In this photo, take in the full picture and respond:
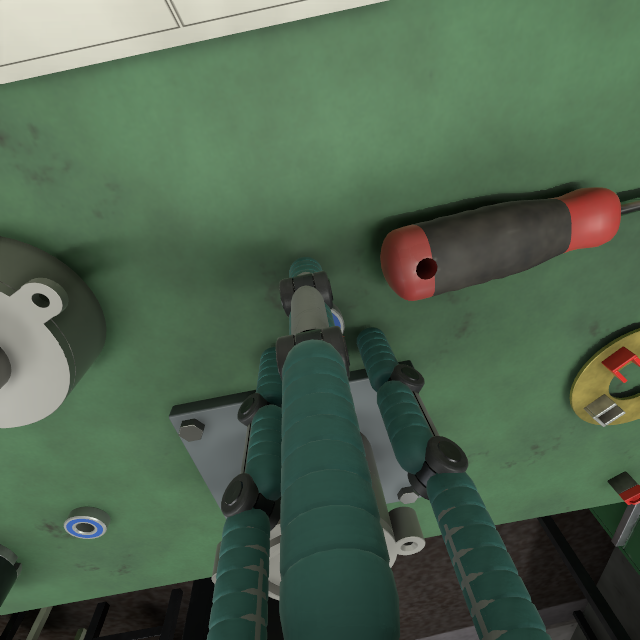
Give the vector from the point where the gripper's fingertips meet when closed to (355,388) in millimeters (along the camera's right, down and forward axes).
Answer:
(21, 30, 27)

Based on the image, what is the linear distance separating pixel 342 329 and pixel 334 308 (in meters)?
0.013

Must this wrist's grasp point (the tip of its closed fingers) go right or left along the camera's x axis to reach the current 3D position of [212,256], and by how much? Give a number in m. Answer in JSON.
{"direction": "left", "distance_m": 0.050}

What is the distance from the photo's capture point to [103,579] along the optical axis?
302 mm

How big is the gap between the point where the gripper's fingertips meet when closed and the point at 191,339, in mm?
70

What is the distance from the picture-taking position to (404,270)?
145mm

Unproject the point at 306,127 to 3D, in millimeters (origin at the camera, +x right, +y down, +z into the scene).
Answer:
(-5, -78, 143)

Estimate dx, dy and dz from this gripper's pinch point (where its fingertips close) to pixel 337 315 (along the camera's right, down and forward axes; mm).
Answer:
(9, -11, 4)

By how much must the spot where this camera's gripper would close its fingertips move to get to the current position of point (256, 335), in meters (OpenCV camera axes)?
(-0.034, -0.001, 0.015)

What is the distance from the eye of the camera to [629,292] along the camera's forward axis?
7.73 inches

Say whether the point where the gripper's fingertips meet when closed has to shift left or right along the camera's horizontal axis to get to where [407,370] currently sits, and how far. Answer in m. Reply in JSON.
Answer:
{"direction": "right", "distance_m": 0.040}

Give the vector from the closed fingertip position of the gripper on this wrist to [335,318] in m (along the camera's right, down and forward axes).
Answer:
(0.008, -0.010, 0.004)

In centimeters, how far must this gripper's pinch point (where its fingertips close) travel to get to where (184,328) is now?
7.1

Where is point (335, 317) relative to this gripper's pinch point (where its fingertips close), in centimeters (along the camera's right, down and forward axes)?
(0.8, -1.0, 0.4)

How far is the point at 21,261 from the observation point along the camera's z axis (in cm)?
14.7

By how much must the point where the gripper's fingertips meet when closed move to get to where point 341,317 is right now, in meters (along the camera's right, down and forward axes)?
(0.011, -0.010, 0.005)

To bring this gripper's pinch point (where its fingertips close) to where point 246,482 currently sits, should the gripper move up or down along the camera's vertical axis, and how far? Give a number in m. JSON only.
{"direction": "down", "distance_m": 0.047}

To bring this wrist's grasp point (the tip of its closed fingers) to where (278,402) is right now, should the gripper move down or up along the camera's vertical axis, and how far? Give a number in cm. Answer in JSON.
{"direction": "down", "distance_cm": 2.9}
